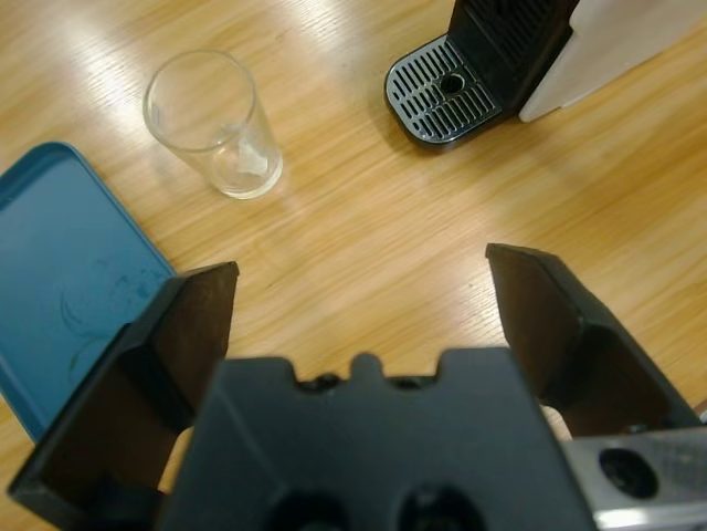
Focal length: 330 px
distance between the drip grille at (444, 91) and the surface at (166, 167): 24.2cm
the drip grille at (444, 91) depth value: 26.0cm
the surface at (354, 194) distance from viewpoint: 27.7cm
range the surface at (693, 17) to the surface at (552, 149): 14.5cm
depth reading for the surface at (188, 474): 4.3cm
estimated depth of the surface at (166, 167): 28.3cm
